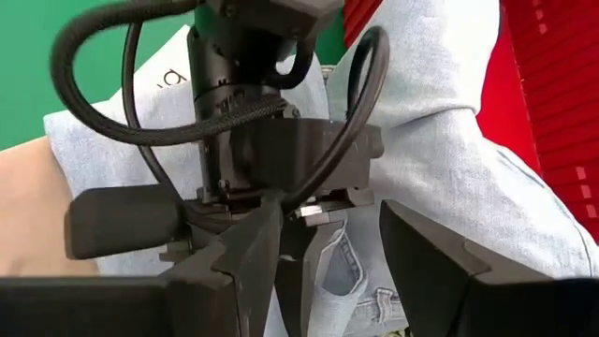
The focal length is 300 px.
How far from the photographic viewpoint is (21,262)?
253mm

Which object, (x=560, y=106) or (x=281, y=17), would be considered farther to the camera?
(x=560, y=106)

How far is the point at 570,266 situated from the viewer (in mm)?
224

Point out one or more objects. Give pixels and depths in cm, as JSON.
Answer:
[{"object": "blue shirt", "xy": [449, 168], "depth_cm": 24.6}]

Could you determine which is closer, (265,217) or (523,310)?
(523,310)

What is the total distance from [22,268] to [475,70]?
1.375 ft

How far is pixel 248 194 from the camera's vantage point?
0.160 meters

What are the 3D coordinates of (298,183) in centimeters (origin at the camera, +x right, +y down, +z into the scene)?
(-0.1, 0.6, 14.3)

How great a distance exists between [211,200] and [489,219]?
0.690 feet

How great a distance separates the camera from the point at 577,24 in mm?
593

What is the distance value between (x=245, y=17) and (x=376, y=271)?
0.226m

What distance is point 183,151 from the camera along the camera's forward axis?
316 mm

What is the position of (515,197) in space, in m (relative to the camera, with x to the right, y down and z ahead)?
(0.169, 0.022, 0.237)

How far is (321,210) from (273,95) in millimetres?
70

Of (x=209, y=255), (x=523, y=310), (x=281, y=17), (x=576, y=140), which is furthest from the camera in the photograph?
(x=576, y=140)

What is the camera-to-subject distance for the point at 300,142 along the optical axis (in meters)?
0.145

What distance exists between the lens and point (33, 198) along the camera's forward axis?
0.268 metres

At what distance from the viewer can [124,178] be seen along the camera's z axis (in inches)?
11.67
